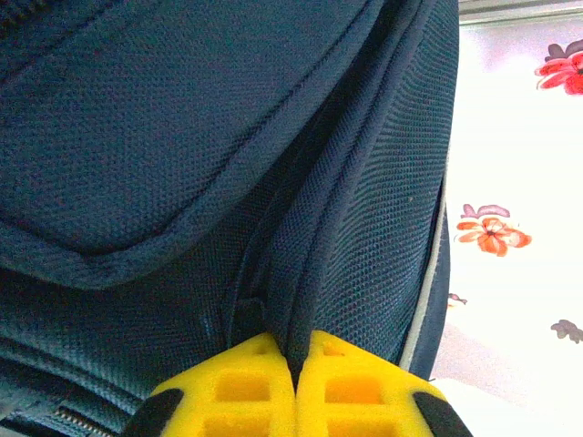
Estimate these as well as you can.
If I'm looking through this camera, how far away is the spot at pixel (56, 330)? A rough figure will do.
7 cm from the camera.
If I'm looking through this camera, how far away is the spot at pixel (36, 221)? A rough figure will do.
6 cm from the camera.
If I'm looking through this camera, how far away is the spot at pixel (146, 198)? A rough figure will do.
7 cm from the camera.
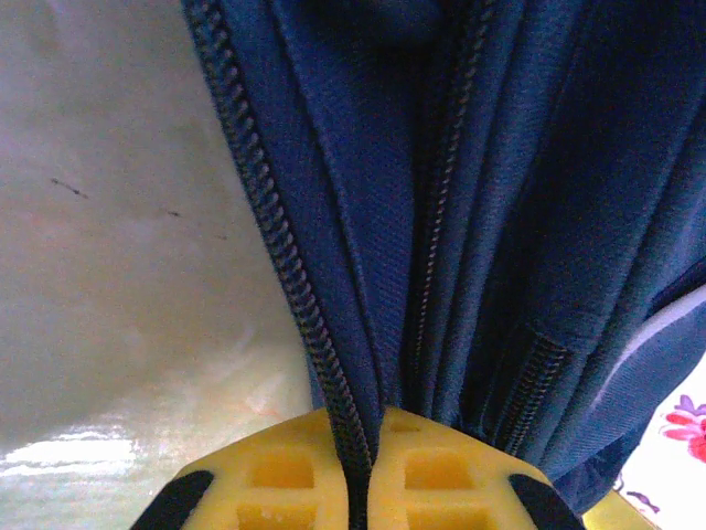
If I'm looking through this camera, how far away is the spot at pixel (535, 70)? A rough figure will do.
7 cm from the camera.
If I'm looking through this camera, how far away is the spot at pixel (96, 363)? A rough figure will do.
8 cm from the camera.
If I'm looking through this camera, how far away is the spot at pixel (483, 271)? A rough figure will do.
9 cm from the camera.
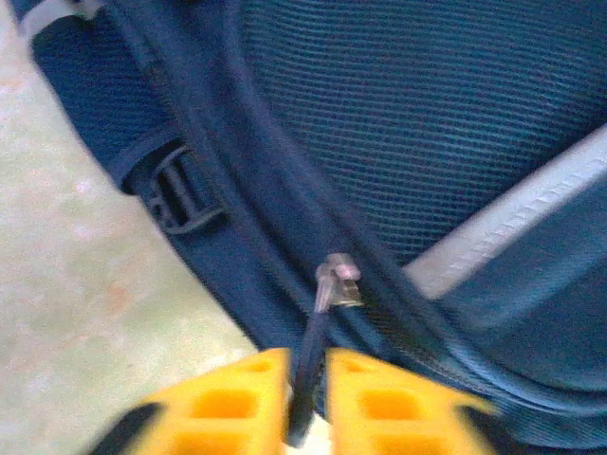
If I'm looking through this camera, how far away is the spot at pixel (536, 101)? A rough figure will do.
11 cm from the camera.
If I'm looking through this camera, how far away is the spot at pixel (366, 367)? A rough figure will do.
8 cm from the camera.
If I'm looking through this camera, how far away is the spot at pixel (34, 21)? A rough figure will do.
15 cm from the camera.
